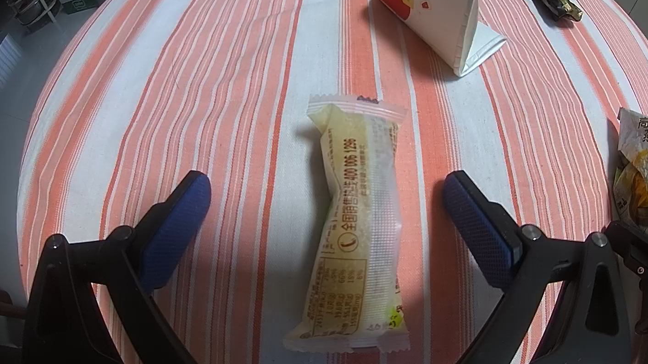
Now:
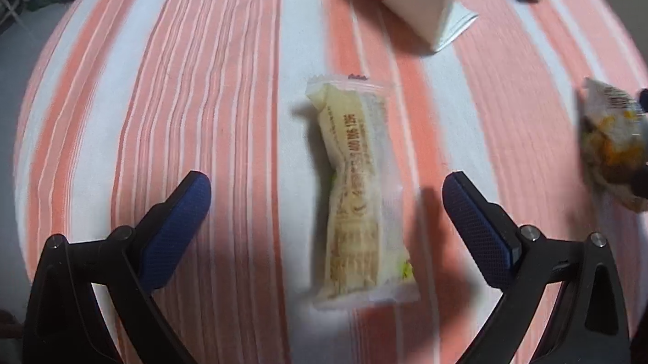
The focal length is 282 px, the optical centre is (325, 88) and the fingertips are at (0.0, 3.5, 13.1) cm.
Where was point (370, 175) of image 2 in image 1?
[364, 208]
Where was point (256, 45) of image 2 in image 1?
[267, 60]
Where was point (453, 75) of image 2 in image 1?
[477, 103]
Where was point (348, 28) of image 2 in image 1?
[366, 48]
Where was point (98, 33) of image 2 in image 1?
[118, 38]
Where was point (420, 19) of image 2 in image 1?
[442, 39]
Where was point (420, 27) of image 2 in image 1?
[443, 49]
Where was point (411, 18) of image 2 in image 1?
[433, 39]
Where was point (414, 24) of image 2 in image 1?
[436, 46]
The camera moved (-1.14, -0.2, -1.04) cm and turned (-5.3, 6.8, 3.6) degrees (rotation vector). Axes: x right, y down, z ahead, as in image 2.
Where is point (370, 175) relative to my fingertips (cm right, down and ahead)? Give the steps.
In image 1: (364, 208)
Lens distortion: small
Corrected for the turn = (364, 208) rotated by (5.3, -6.8, -3.6) degrees = (336, 176)
Shift in x = 336 - 370 = -34 px
Pixels from centre = 336 - 325 = 11 px
Depth = (focal length * move right - pixels from centre * move ahead) / shift = (282 * (-1.14) - 11 * (-1.04)) / (-34) = (-321.48 - (-11.44)) / (-34) = -310.04 / (-34) = 9.1 cm
Right of the camera = (x - centre x) * depth / focal length = (370 - 325) * 9.1 / 282 = 1.5 cm
Down from the camera = (y - centre y) * depth / focal length = (175 - 88) * 9.1 / 282 = 2.8 cm
From the fingertips = (right, down, depth) - fingertips = (1.5, 2.8, 9.1) - (0.0, 3.5, 13.1) = (1.5, -0.7, -4.0) cm
Between the fingers? maybe
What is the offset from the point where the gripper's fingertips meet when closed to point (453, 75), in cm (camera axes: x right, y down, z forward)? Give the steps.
In image 1: (477, 103)
Lens distortion: too large to triangulate
Depth by eye ~ 15.4 cm
Right of the camera ~ 7.6 cm
Down from the camera ~ -0.8 cm
From the fingertips = (right, down, depth) - fingertips = (7.6, -0.8, 15.4) - (0.0, 3.5, 13.1) = (7.6, -4.3, 2.3) cm
Between the fingers? no
